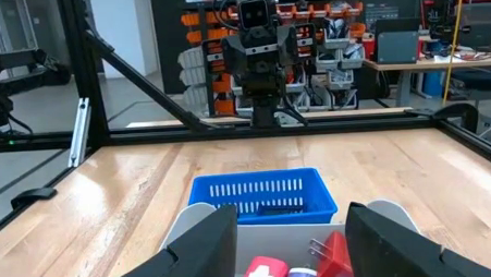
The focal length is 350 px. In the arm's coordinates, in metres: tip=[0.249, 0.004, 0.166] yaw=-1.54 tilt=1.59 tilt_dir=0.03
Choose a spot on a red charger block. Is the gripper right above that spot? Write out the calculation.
Red charger block: at (268, 269)
Going straight down, the gripper lands: below the image
Error right in the image: about -0.010 m
Error up in the image: about 0.154 m
Image right, in the arm's axes = (cos(yaw), sin(yaw)) = (cos(-1.54), sin(-1.54)) = (0.031, -1.000)
Image up, in the arm's axes = (-sin(yaw), cos(yaw)) = (1.000, 0.031)
Move = error right * image right + error up * image up = -0.010 * (0.031, -1.000) + 0.154 * (1.000, 0.031) = (0.154, 0.015) m
New position = tip + move = (0.249, 0.004) + (0.154, 0.015) = (0.403, 0.019) m
Length of the move = sqrt(0.154^2 + 0.015^2) = 0.155 m
Lined up (within 0.02 m)? 0.155 >= 0.02, so no
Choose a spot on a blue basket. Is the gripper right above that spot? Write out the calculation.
Blue basket: at (282, 195)
Going straight down, the gripper lands: below the image
Error right in the image: about 0.011 m
Error up in the image: about 0.301 m
Image right, in the arm's axes = (cos(yaw), sin(yaw)) = (cos(-1.54), sin(-1.54)) = (0.031, -1.000)
Image up, in the arm's axes = (-sin(yaw), cos(yaw)) = (1.000, 0.031)
Move = error right * image right + error up * image up = 0.011 * (0.031, -1.000) + 0.301 * (1.000, 0.031) = (0.301, -0.002) m
New position = tip + move = (0.249, 0.004) + (0.301, -0.002) = (0.550, 0.002) m
Length of the move = sqrt(0.301^2 + (-0.002)^2) = 0.301 m
Lined up (within 0.02 m)? 0.301 >= 0.02, so no
